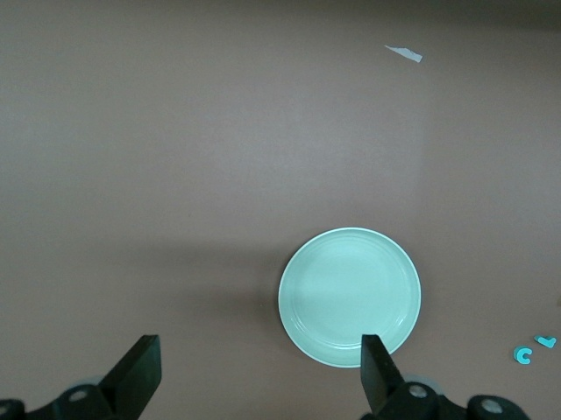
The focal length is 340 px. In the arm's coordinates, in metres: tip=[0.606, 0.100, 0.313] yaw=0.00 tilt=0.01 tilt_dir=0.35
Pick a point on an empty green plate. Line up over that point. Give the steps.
Empty green plate: at (350, 297)
Where the gripper would land: (273, 238)
Gap right in the image ≈ 0.107 m
Gap up in the image ≈ -0.086 m
Image right, in the arm's axes = (cos(yaw), sin(yaw)) = (cos(0.00), sin(0.00)) = (1.000, 0.000)
Image up, in the arm's axes = (-sin(yaw), cos(yaw)) = (0.000, 1.000)
Move = gap right × image right + gap up × image up = 0.107 × (1.000, 0.000) + (-0.086) × (0.000, 1.000) = (0.107, -0.086) m
New position = tip + move = (0.606, 0.100) + (0.107, -0.086) = (0.713, 0.014) m
Distance to move = √(0.107² + (-0.086)²) = 0.137 m
Already lined up (within 0.02 m)? 0.137 ≥ 0.02, so no
